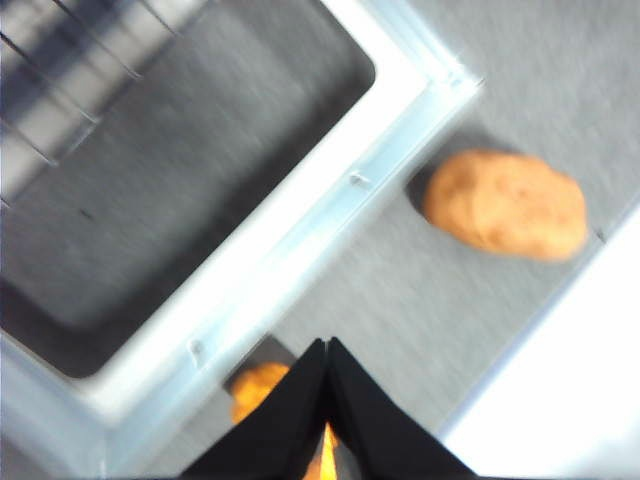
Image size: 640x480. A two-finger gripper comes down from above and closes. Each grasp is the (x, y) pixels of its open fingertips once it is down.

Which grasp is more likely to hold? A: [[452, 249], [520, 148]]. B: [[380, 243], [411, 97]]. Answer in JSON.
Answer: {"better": "A", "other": "misses"}

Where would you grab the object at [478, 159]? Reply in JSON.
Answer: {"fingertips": [[482, 267], [506, 138]]}

